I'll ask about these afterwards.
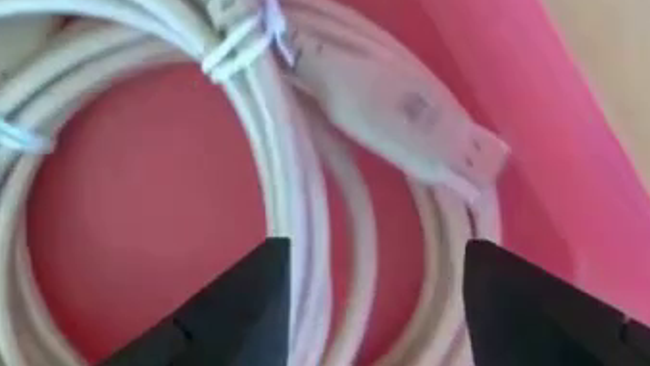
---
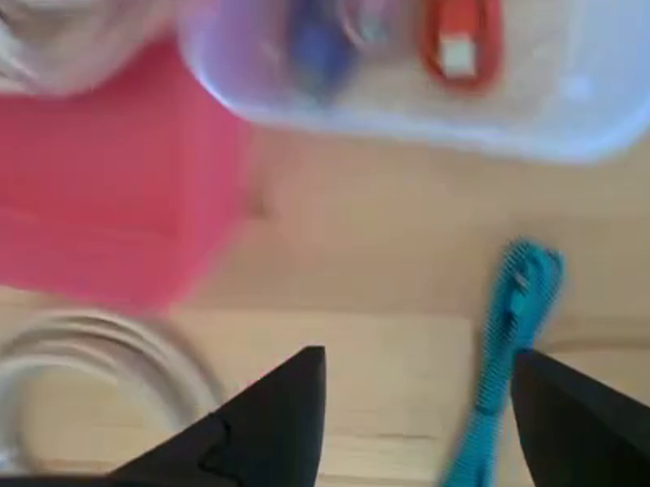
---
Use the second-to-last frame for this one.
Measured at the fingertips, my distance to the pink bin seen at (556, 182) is 7.7 cm.
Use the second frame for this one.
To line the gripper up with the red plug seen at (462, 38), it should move 2.2 cm right and 7.1 cm up.
